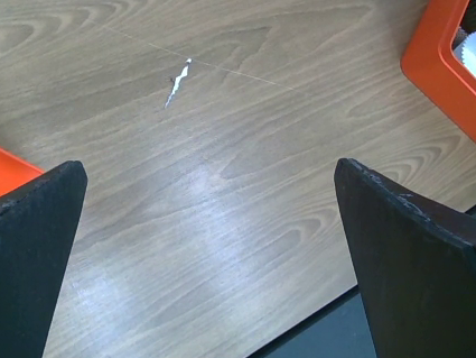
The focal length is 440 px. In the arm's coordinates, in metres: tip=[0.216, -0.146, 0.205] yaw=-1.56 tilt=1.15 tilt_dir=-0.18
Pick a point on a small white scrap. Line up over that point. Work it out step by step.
Small white scrap: at (176, 86)
Where the gripper would land: (112, 197)
Error right in the image ≈ 0.048 m
Error up in the image ≈ 0.090 m
Image right, in the arm's axes = (cos(yaw), sin(yaw)) = (cos(-1.56), sin(-1.56)) = (0.011, -1.000)
Image up, in the arm's axes = (-sin(yaw), cos(yaw)) = (1.000, 0.011)
Move = error right × image right + error up × image up = 0.048 × (0.011, -1.000) + 0.090 × (1.000, 0.011) = (0.091, -0.047) m
Target = tip + move = (0.216, -0.146) + (0.091, -0.047) = (0.307, -0.193) m
Distance to move = √(0.091² + (-0.047)²) = 0.102 m
Lined up before the move (within 0.02 m)? 0.102 ≥ 0.02, so no
